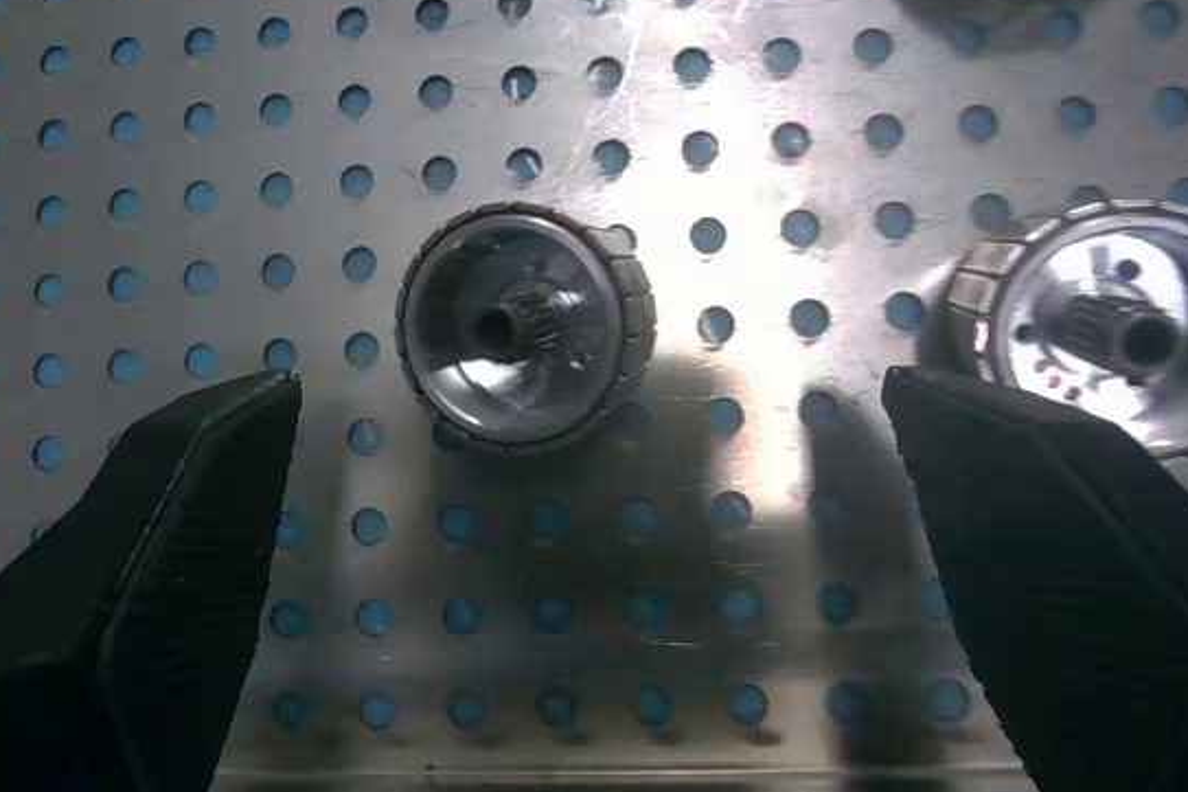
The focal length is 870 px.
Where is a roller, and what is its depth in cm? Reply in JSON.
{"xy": [524, 323], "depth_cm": 12.0}
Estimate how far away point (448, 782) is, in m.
0.136
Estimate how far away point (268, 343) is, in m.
0.153
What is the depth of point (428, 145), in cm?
15.2
